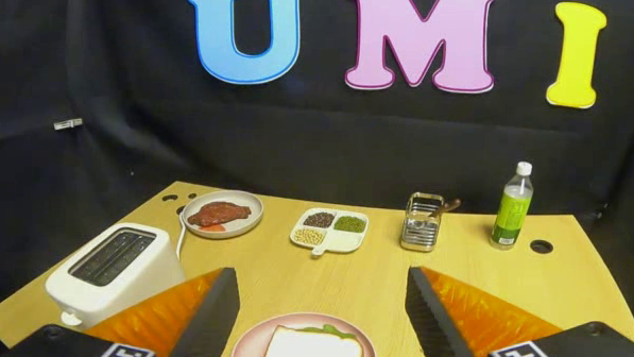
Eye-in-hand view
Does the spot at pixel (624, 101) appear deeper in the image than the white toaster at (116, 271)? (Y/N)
Y
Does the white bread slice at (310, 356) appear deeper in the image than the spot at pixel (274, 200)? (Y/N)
N
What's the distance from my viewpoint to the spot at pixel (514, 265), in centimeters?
59.3 cm
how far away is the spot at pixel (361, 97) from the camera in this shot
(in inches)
30.5 in
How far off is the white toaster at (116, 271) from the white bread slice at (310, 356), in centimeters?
28.3 cm
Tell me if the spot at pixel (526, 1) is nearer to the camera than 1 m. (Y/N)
Y
